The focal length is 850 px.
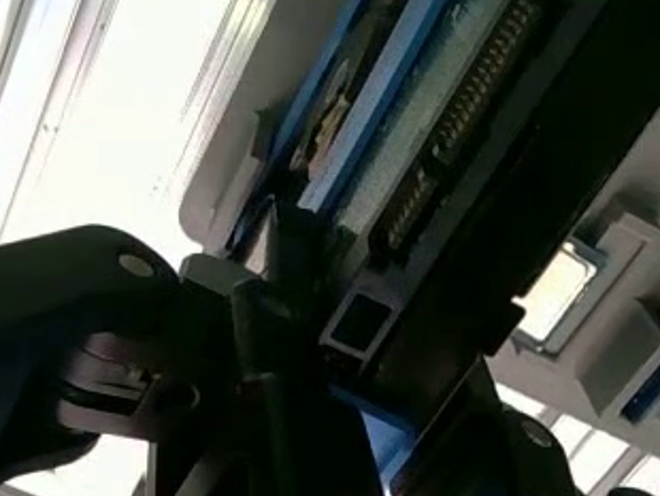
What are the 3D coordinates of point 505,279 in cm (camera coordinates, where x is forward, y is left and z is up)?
(10.7, -2.2, -0.4)

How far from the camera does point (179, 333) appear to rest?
0.108 metres

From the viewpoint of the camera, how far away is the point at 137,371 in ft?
0.343

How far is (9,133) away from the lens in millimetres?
267

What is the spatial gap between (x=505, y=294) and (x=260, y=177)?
0.463 ft

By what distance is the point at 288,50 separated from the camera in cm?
25.2

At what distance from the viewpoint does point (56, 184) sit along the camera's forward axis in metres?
0.274

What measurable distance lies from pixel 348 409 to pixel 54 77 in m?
0.197

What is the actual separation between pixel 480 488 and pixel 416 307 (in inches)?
1.08

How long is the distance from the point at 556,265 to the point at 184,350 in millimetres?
181

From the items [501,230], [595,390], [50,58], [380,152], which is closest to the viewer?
[501,230]

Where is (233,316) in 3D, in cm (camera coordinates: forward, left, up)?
(11.2, 1.3, -0.9)

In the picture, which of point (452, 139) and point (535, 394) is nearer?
point (452, 139)

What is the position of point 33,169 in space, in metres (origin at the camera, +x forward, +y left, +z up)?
(0.272, 0.095, 0.025)

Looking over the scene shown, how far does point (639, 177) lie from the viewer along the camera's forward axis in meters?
0.265

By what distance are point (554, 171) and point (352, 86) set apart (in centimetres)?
8.4

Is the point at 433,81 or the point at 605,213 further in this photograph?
the point at 605,213

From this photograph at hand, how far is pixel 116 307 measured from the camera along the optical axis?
99mm

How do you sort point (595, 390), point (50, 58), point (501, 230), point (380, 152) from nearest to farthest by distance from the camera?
point (501, 230) < point (380, 152) < point (50, 58) < point (595, 390)

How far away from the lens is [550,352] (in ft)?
0.932

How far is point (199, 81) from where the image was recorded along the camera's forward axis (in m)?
0.261

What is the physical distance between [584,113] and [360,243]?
3.3 centimetres

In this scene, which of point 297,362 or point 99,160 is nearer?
point 297,362
